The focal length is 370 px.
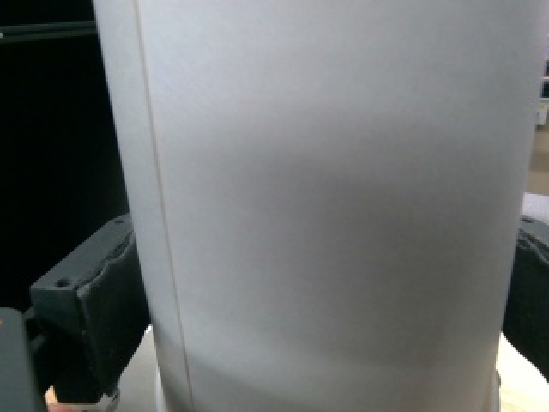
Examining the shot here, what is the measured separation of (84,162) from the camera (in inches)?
46.30

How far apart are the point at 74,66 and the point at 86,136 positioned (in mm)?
204

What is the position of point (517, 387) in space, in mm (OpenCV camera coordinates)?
(247, 184, 368)

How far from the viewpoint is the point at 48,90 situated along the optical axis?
1.053 metres

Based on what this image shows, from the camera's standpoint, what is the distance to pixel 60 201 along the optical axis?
1.133m

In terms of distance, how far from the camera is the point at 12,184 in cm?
101.6

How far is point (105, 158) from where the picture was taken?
4.056ft

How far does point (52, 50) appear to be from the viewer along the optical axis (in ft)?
3.408

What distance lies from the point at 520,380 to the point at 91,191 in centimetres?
120.9

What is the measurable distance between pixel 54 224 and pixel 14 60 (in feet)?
1.492

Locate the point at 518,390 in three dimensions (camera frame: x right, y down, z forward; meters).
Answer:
(0.247, 0.186, 0.365)

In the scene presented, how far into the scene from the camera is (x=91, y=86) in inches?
45.46

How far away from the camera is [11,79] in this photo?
972mm

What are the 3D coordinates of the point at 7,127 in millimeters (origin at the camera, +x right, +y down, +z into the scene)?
(-692, -203, 986)

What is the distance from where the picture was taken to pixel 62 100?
1086 mm
